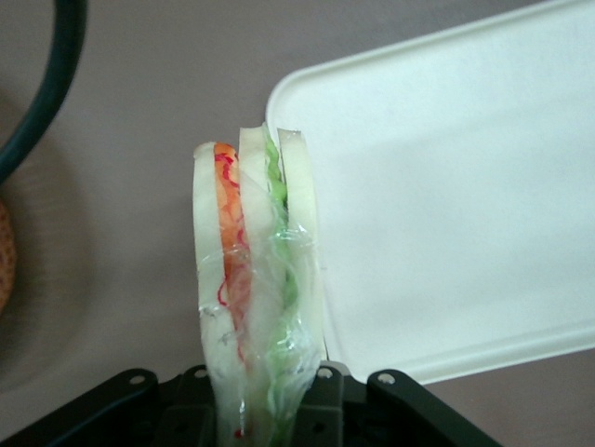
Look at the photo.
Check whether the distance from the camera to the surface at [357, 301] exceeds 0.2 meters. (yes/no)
Yes.

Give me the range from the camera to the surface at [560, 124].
~0.270 meters.

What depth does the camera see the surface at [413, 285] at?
~0.297 meters.

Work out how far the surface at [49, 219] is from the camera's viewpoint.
~0.291 meters.

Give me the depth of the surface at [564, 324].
~0.301 meters.

